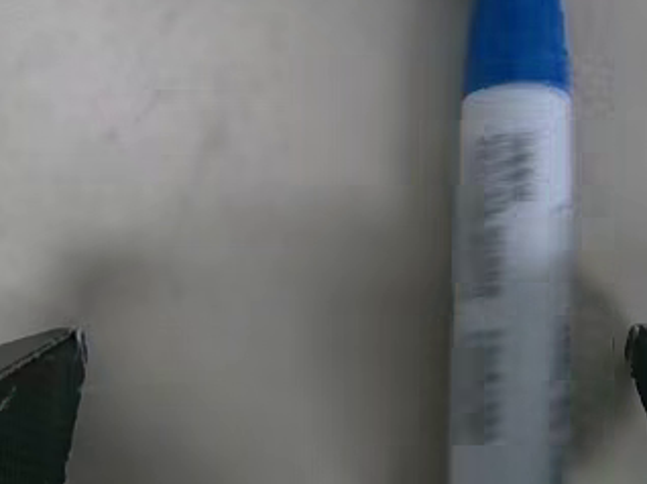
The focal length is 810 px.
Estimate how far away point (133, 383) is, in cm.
10.3
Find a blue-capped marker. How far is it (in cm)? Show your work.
Location: (507, 344)
Endpoints: (452, 312), (570, 314)
Apparent size = sqrt((570 - 452)**2 + (314 - 312)**2) = 118 px
Real size ~ 1.4 cm
Depth = focal length * real size / apparent size = 810 * 1.4 / 118 = 9.6 cm
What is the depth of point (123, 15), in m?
0.11
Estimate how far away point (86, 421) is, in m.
0.10
